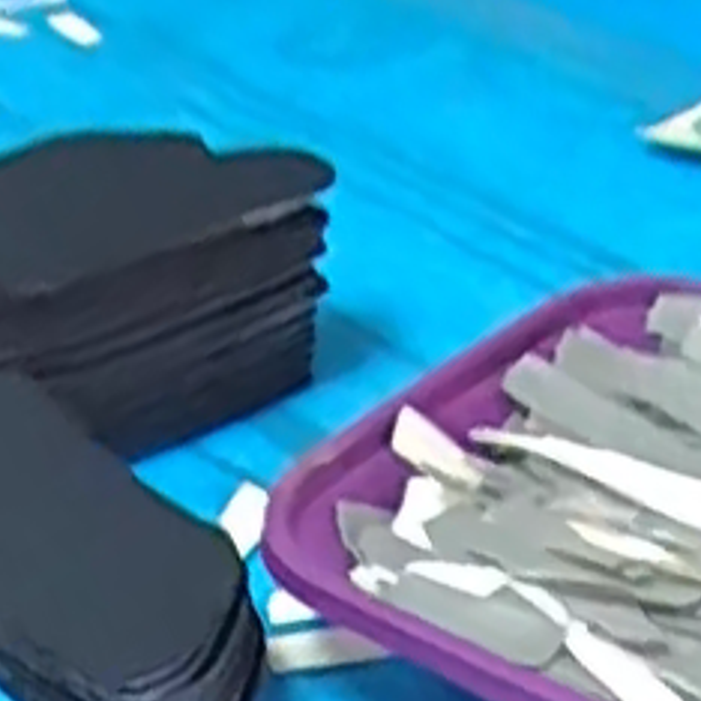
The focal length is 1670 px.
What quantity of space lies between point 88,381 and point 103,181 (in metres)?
0.106

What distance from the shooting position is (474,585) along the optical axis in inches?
15.03

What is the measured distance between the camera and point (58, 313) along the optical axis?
47.8 centimetres

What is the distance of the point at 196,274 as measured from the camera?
0.513 meters

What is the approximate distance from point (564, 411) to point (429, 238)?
198mm

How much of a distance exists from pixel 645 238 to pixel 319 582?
0.992ft

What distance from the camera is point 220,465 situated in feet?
1.750

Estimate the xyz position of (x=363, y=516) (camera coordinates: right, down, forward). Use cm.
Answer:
(0.3, 4.3, 42.6)

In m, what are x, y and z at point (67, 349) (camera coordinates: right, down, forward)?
(-0.081, 0.000, 0.483)

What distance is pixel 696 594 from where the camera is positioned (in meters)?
0.385

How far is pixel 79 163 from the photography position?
1.917ft

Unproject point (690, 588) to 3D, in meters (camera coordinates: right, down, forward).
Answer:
(0.080, 0.056, 0.387)

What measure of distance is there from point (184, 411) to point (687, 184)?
0.265 metres

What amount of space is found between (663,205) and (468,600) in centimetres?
33.2

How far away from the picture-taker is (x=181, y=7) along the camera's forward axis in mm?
957

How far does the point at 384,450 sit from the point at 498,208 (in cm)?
25.4

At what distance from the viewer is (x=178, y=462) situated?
52.2cm

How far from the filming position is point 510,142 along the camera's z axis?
2.393 ft
